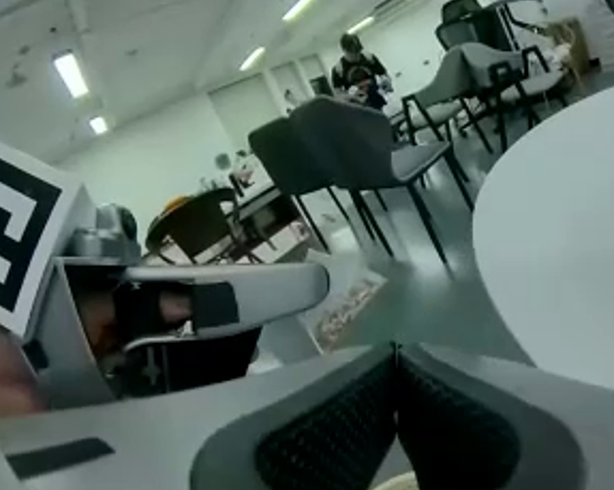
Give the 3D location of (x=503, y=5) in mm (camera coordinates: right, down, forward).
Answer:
(1786, -2276, 2155)

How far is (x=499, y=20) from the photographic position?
2199mm

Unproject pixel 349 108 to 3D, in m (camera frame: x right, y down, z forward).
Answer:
(0.132, -0.462, 1.028)

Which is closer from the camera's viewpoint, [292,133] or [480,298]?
[480,298]

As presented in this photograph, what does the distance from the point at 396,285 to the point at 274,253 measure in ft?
4.349

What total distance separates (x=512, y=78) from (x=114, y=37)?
421.4 centimetres

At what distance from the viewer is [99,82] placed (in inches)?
164.03

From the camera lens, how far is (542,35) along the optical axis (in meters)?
2.121

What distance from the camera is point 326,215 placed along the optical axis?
2.824 meters

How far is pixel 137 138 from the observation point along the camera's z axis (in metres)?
5.758

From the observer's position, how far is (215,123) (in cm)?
625.8

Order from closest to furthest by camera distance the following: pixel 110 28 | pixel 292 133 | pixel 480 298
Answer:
pixel 480 298
pixel 292 133
pixel 110 28

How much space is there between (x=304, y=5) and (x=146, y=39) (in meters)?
2.391

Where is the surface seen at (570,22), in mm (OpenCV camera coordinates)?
(2957, -2544, 2358)

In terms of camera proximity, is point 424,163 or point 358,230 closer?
point 424,163

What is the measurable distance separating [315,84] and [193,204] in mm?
5117

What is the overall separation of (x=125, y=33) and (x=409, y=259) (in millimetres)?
4097

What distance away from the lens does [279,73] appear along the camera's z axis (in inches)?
220.33

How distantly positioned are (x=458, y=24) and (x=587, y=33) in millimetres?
2186

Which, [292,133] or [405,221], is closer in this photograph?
[292,133]

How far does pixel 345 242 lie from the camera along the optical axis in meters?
2.118

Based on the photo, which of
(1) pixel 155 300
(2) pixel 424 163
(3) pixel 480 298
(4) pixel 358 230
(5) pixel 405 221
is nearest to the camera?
(1) pixel 155 300

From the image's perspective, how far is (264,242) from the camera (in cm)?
256.5
